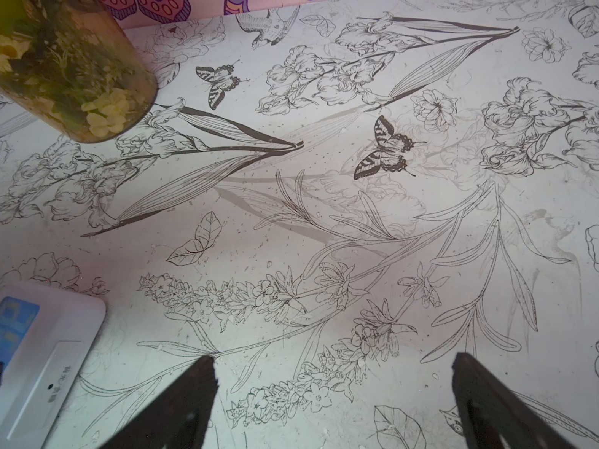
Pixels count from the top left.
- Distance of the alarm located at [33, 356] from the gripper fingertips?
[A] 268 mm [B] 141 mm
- [A] 268 mm
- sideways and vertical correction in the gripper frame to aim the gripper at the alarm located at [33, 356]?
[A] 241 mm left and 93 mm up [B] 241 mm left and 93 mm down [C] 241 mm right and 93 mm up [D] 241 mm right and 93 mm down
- [B] 241 mm left and 93 mm down
